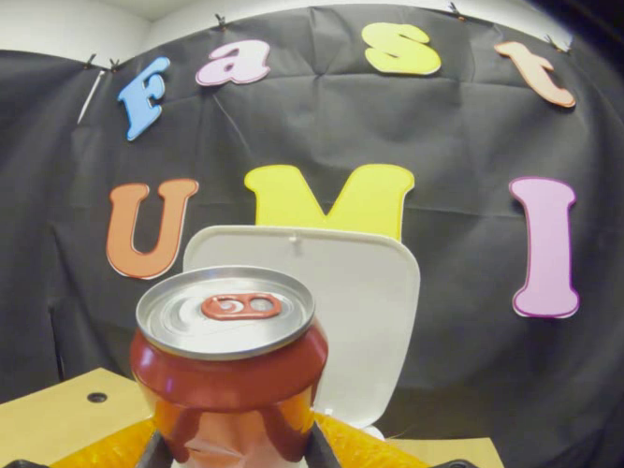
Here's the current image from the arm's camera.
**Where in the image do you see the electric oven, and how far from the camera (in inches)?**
This photo doesn't show any electric oven.

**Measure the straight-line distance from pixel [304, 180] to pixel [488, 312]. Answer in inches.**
18.7 inches

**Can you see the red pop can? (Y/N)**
Y

